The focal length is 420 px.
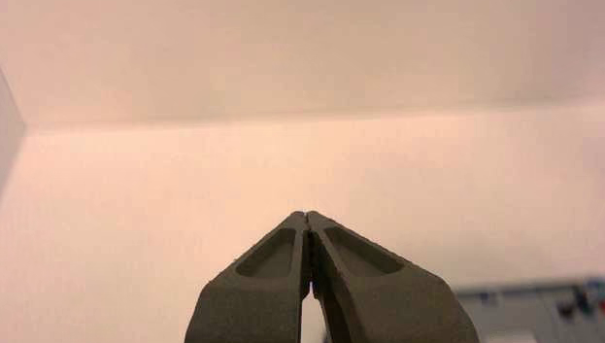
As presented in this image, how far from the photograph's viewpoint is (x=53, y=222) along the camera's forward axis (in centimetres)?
45.3

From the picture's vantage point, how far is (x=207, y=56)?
0.53 meters

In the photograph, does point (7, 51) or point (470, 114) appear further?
point (470, 114)

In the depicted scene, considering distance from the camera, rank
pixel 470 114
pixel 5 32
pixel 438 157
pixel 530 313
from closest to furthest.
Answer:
pixel 530 313 < pixel 5 32 < pixel 438 157 < pixel 470 114

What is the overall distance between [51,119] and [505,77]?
648mm

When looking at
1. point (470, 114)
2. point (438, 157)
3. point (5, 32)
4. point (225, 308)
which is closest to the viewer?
point (225, 308)

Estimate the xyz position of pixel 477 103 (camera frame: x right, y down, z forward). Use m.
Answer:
(0.268, -0.105, 0.659)

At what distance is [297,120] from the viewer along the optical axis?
60.4 cm

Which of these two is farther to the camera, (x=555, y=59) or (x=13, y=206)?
(x=555, y=59)

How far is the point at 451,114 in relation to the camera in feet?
2.11

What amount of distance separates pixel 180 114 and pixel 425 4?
353mm

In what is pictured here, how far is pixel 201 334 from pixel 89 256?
1.376 ft

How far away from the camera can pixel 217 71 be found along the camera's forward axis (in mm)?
541

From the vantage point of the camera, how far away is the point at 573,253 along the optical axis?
0.50 metres

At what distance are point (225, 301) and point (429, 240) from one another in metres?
0.45

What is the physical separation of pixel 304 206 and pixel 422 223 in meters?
0.14

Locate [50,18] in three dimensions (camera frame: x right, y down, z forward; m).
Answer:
(-0.288, -0.175, 0.457)

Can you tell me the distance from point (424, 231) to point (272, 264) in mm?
431

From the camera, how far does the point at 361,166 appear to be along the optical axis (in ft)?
1.82

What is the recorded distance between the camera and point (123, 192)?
488 millimetres

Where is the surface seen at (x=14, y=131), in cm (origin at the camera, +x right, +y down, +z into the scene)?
(-37.5, -5.2, 52.1)

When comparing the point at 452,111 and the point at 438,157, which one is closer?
the point at 438,157

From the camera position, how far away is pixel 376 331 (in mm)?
73
